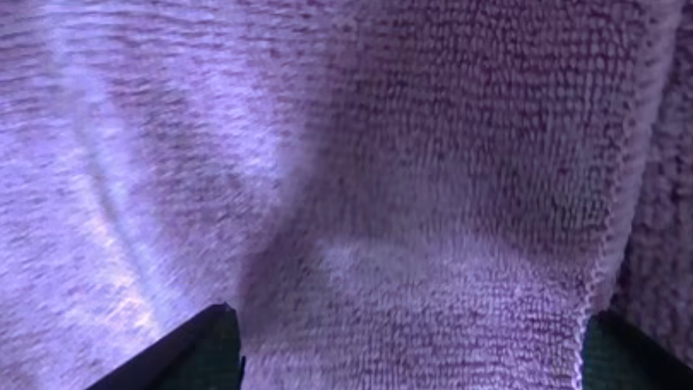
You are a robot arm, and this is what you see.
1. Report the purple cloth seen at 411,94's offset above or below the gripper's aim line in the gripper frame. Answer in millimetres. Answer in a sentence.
The up/down move of the end effector in its own frame that lines it up with the purple cloth seen at 411,94 is 40 millimetres up.
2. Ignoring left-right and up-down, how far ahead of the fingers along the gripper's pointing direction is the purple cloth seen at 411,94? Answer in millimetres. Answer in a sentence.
To be level with the purple cloth seen at 411,94, the gripper must still advance 21 millimetres.
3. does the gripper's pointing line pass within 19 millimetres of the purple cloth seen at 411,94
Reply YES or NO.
NO
